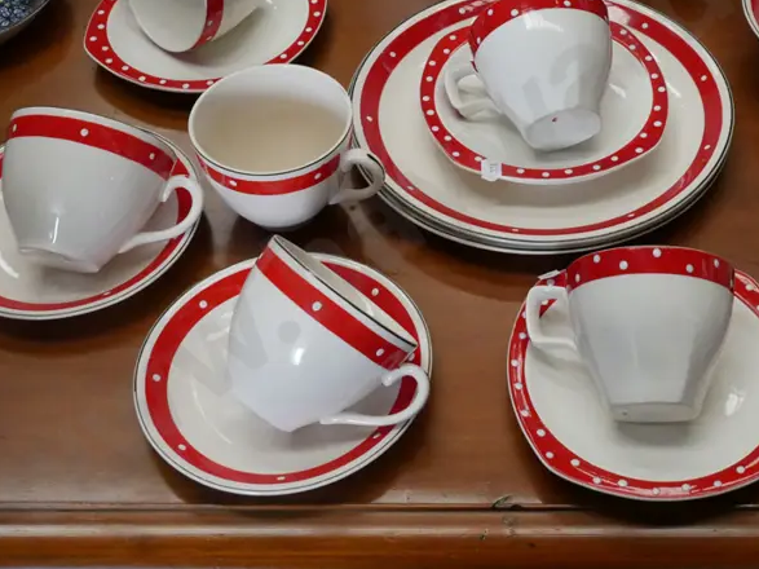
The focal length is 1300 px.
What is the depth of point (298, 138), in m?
0.710
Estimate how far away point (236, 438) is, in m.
0.661
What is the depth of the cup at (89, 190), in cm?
73.7
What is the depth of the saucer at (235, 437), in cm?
67.1
